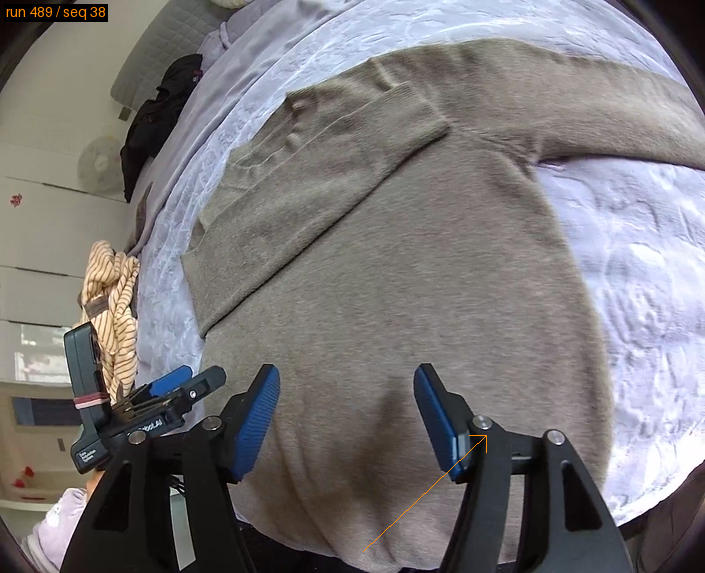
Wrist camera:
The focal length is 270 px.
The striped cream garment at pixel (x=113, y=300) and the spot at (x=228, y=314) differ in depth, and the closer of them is the spot at (x=228, y=314).
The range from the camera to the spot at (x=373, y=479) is 14.7 cm.
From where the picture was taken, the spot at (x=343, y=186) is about 21.4 cm away.
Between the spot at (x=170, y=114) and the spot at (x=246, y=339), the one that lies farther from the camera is the spot at (x=170, y=114).
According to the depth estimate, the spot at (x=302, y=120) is 24.7 cm from the camera.
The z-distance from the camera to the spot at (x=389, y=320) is 16.7 cm.
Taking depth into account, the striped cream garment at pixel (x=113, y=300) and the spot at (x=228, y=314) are 59.6 cm apart.
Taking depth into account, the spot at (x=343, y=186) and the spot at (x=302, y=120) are 11.7 cm apart.
